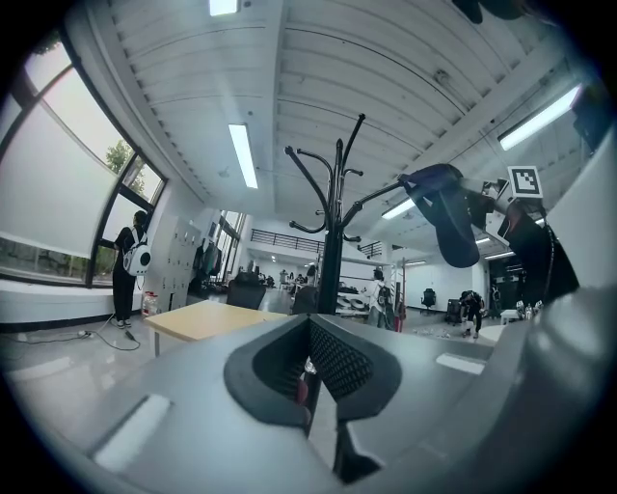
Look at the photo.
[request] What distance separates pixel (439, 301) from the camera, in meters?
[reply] 3.899
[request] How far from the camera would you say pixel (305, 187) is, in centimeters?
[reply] 264.1
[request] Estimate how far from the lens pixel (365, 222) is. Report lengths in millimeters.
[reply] 3476
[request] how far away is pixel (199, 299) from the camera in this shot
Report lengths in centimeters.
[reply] 292.3
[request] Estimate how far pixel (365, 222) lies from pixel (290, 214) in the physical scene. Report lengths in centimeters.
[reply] 191.1
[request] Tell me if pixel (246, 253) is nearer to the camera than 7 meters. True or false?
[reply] true
